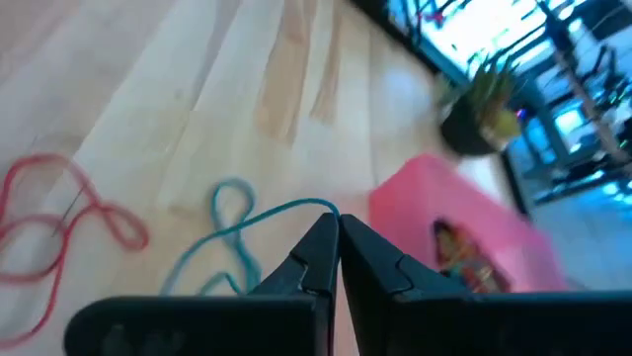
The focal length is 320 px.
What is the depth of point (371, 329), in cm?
7.4
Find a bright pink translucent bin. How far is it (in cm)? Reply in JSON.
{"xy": [425, 194], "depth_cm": 25.1}
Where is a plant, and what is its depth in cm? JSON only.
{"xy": [488, 94], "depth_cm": 43.0}
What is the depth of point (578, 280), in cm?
282.9
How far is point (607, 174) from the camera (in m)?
2.83
